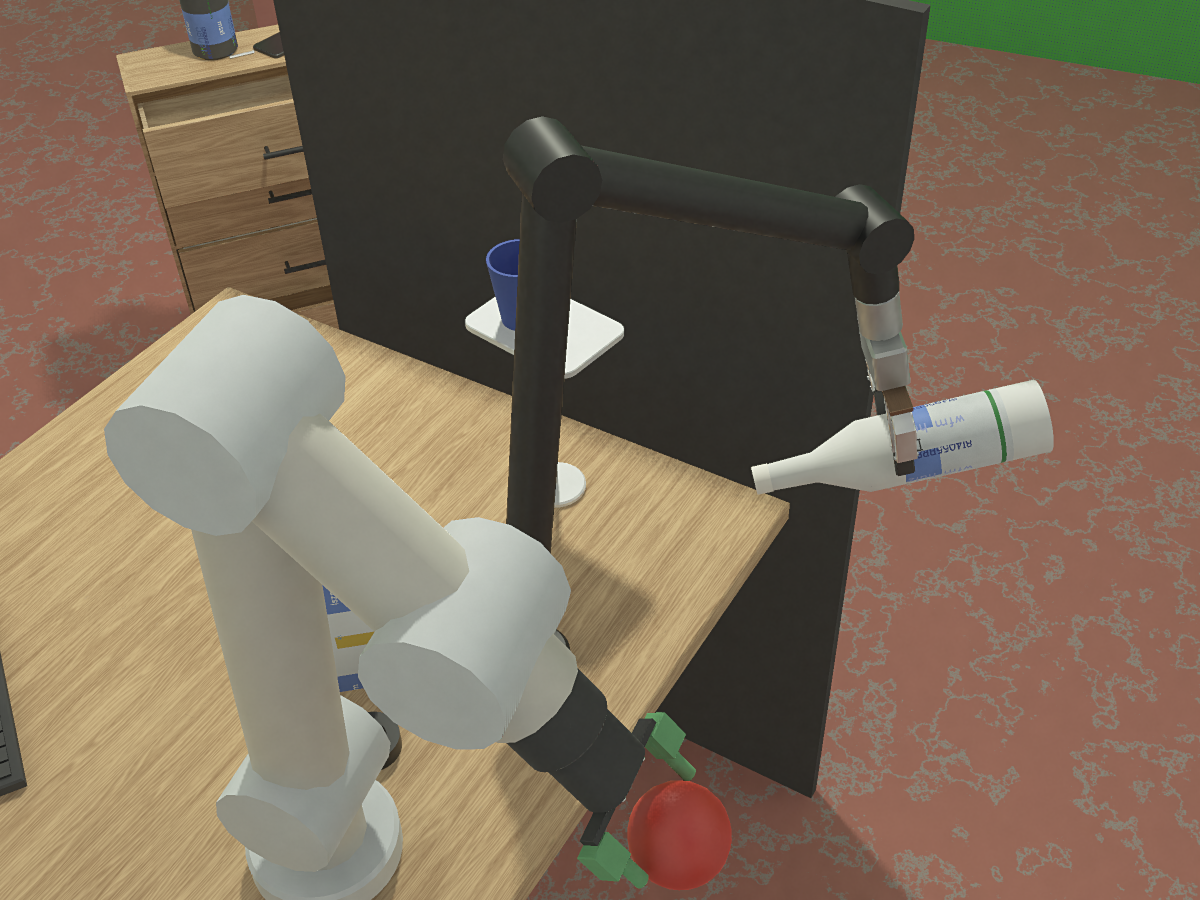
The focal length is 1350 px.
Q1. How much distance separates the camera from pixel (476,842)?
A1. About 1.25m

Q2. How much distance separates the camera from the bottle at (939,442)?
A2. About 1.36m

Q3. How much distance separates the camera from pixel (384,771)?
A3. About 1.31m

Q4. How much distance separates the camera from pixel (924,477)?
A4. About 1.39m

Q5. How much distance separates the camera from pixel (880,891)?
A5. About 2.17m

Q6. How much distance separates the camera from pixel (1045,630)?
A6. About 2.54m

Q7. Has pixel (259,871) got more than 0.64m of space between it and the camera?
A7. Yes

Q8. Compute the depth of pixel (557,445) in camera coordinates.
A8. About 1.18m

